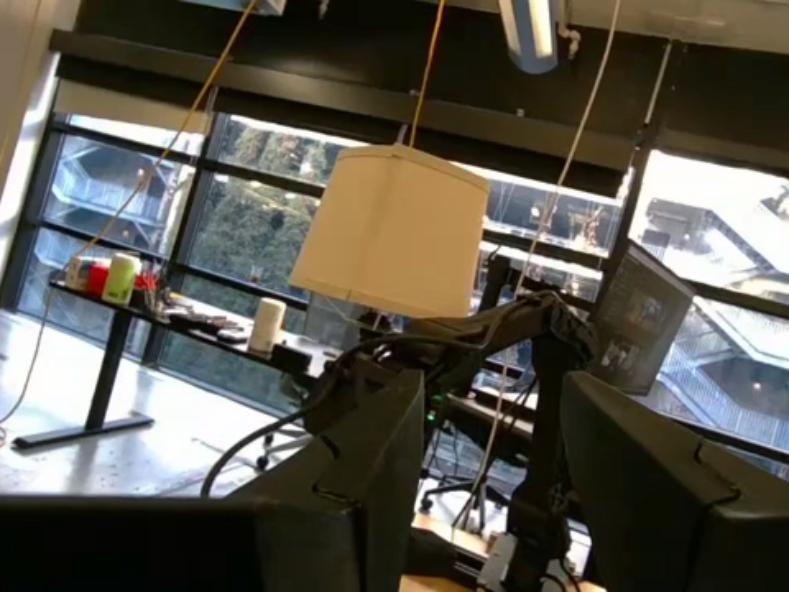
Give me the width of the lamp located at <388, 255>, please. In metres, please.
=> 0.218 m
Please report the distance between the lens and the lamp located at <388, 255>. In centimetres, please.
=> 65.0 cm
